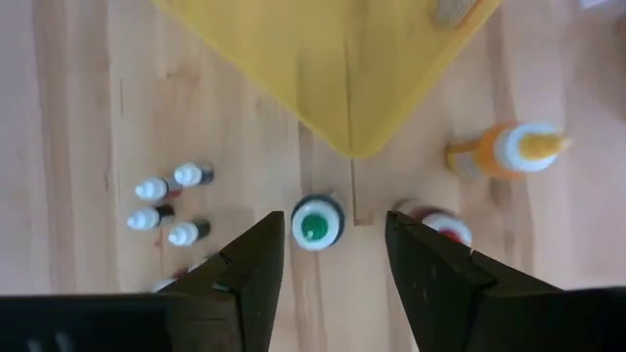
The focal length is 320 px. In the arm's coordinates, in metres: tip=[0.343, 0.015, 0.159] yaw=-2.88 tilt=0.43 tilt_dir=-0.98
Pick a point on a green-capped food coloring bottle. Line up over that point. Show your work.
Green-capped food coloring bottle: at (315, 224)
Where the gripper would land: (352, 203)
Gap right in the picture ≈ -0.018 m
Gap up in the picture ≈ -0.006 m
Picture right, in the arm's axes = (cos(yaw), sin(yaw)) = (cos(-2.88), sin(-2.88)) = (-0.966, -0.259)
Picture up, in the arm's axes = (-sin(yaw), cos(yaw)) = (0.259, -0.966)
Move = gap right * picture right + gap up * picture up = -0.018 * (-0.966, -0.259) + (-0.006) * (0.259, -0.966) = (0.016, 0.010) m
Goal = tip + move = (0.343, 0.015) + (0.016, 0.010) = (0.359, 0.025) m
Distance to move = sqrt(0.016^2 + 0.010^2) = 0.019 m
Lined up before moving (within 0.02 m)? 0.019 < 0.02, so yes
